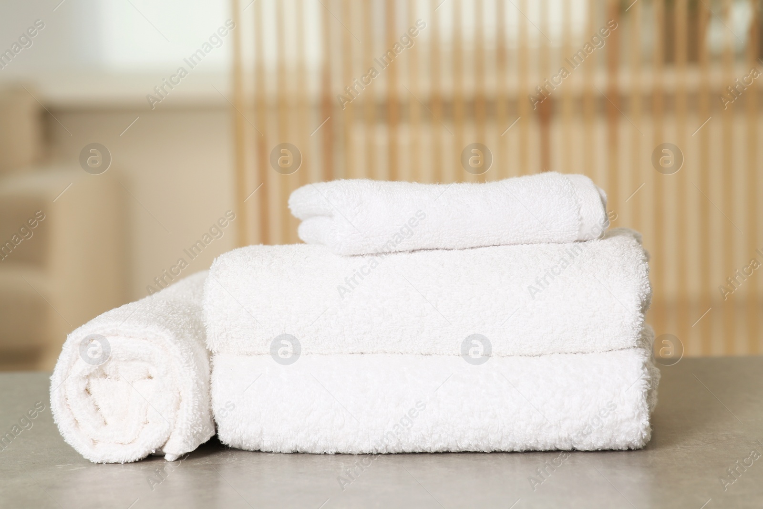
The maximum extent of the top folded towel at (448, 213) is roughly 24.2 centimeters.
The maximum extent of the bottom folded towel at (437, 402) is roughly 33.7 centimeters.
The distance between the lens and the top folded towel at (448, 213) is 83.2 centimeters.
